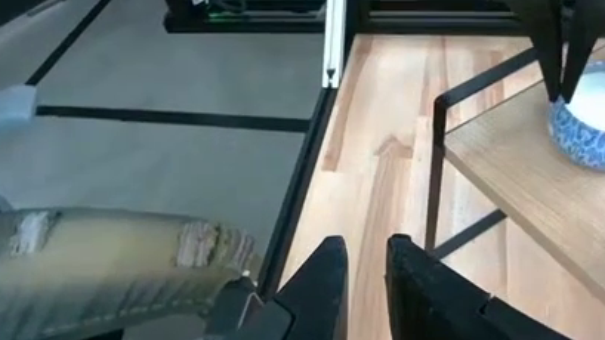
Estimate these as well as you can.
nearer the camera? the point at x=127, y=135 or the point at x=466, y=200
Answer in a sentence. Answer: Pretty sure it's the point at x=466, y=200.
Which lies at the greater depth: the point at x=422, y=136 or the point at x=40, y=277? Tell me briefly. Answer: The point at x=40, y=277, I'd say.
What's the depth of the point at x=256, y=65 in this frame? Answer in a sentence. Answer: The depth is 2.030 m.
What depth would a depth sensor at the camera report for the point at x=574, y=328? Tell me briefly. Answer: Roughly 0.344 m.
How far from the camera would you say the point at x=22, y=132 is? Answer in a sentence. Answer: Its depth is about 1.996 m.
